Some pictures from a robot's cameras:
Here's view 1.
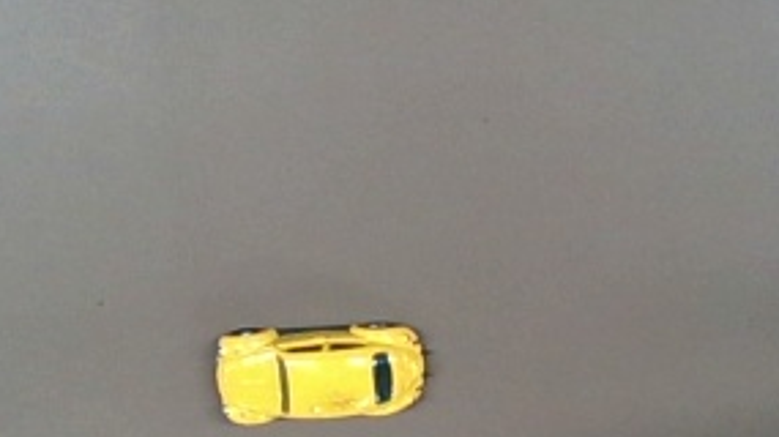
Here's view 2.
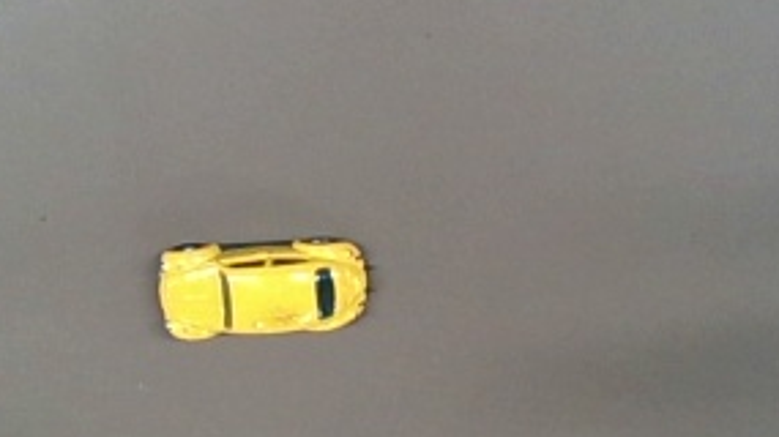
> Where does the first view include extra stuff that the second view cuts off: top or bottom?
top
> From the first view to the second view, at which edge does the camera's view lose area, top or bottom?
top
